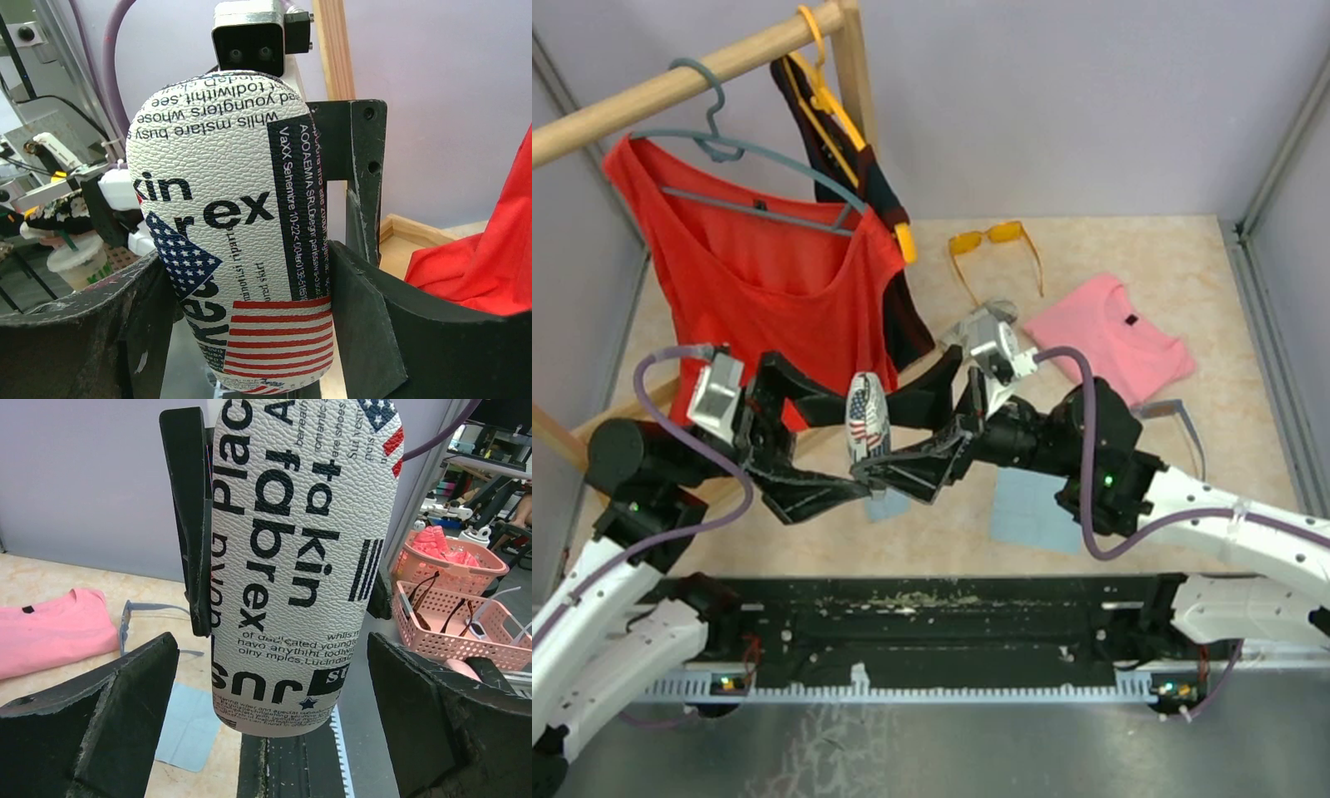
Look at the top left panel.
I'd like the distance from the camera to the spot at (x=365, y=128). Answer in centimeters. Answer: about 19 centimeters
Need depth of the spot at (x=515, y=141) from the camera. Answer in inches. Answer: about 26 inches
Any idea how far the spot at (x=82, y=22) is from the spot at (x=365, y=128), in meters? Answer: about 0.63 meters
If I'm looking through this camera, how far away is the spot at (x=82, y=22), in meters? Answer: about 0.59 meters
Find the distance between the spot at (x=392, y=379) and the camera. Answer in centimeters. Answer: about 7 centimeters
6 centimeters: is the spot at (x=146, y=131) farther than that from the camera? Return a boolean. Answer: true
